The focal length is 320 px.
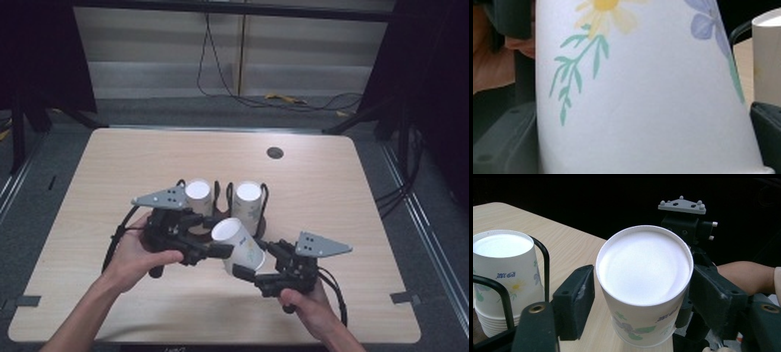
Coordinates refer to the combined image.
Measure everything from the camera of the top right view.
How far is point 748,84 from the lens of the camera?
43.8 centimetres

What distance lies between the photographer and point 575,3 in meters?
0.070

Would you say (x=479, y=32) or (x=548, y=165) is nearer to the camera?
(x=548, y=165)

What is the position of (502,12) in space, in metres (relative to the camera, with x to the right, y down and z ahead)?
(-0.037, -0.022, 0.094)

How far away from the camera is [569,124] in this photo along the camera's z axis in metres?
0.064

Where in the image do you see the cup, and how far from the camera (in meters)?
(639, 74), 0.062 meters

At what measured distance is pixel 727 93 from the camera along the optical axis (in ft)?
0.221

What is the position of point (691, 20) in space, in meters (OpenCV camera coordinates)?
(0.014, -0.014, 0.068)

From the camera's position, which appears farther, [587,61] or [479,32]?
[479,32]

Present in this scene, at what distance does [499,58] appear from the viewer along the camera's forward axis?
23.8 centimetres

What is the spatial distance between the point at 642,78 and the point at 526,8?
5.0 cm

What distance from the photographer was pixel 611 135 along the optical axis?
0.060 metres

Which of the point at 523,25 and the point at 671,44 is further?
the point at 523,25

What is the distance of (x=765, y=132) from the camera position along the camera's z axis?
3.06 inches

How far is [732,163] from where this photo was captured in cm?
6.2

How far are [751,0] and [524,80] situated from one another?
102.6 cm

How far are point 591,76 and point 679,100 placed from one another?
1.8cm

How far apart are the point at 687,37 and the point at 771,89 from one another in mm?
183
